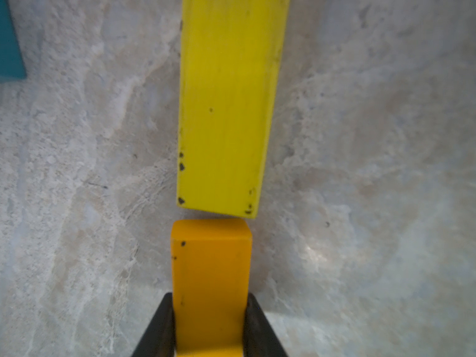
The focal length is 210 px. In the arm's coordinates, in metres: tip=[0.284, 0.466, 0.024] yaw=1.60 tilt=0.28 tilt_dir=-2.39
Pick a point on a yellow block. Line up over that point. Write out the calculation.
Yellow block: pixel (227, 112)
Going straight down, the gripper lands at: (213, 304)
Gap right in the image ≈ 0.005 m
Gap up in the image ≈ 0.078 m
Image right, in the arm's axes = (cos(yaw), sin(yaw)) = (cos(1.60), sin(1.60)) = (-0.029, 1.000)
Image up, in the arm's axes = (-sin(yaw), cos(yaw)) = (-1.000, -0.029)
Move = gap right × image right + gap up × image up = 0.005 × (-0.029, 1.000) + 0.078 × (-1.000, -0.029) = (-0.078, 0.003) m
Goal = tip + move = (0.284, 0.466) + (-0.078, 0.003) = (0.206, 0.469) m
Distance to move = √((-0.078)² + 0.003²) = 0.078 m
Already lined up (within 0.02 m)? 0.078 ≥ 0.02, so no
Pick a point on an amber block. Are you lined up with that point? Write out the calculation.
Amber block: pixel (210, 258)
Going straight down, the gripper lands at: (213, 304)
Gap right in the image ≈ 0.001 m
Gap up in the image ≈ 0.032 m
Image right, in the arm's axes = (cos(yaw), sin(yaw)) = (cos(1.60), sin(1.60)) = (-0.029, 1.000)
Image up, in the arm's axes = (-sin(yaw), cos(yaw)) = (-1.000, -0.029)
Move = gap right × image right + gap up × image up = 0.001 × (-0.029, 1.000) + 0.032 × (-1.000, -0.029) = (-0.032, 0.000) m
Goal = tip + move = (0.284, 0.466) + (-0.032, 0.000) = (0.252, 0.466) m
Distance to move = √((-0.032)² + 0.000²) = 0.032 m
Lined up (within 0.02 m)? 0.032 ≥ 0.02, so no
